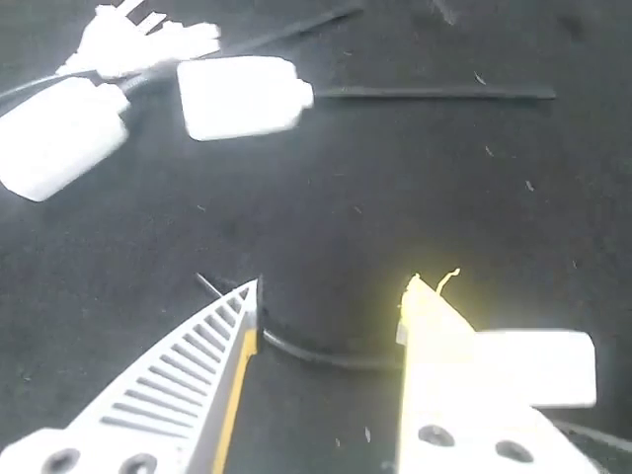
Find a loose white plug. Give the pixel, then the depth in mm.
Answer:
(139, 40), 207 mm

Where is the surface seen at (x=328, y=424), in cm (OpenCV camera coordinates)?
(1.0, 8.4, 19.7)

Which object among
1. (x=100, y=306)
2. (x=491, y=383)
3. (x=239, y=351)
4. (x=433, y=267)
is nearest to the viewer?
(x=491, y=383)

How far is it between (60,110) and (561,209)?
24.2cm

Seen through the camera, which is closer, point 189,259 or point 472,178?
point 189,259

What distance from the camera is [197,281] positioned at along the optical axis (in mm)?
202

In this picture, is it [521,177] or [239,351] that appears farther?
[521,177]

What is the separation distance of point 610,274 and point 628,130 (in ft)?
0.273

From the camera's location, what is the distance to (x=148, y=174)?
20.9 centimetres

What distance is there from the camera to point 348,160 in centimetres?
22.4

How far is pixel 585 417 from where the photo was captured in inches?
8.33

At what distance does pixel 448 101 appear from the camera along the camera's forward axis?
23.8 cm

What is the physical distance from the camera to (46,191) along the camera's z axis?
190mm

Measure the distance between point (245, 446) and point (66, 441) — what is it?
134 millimetres

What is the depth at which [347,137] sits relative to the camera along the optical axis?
226 mm

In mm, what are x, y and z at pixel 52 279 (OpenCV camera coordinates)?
(-108, 21, 194)

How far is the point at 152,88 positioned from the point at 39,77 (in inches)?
2.05

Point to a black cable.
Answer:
[316, 354]

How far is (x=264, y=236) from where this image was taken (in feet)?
0.688

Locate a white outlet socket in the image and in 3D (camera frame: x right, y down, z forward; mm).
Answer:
[242, 96], at (-28, -61, 203)
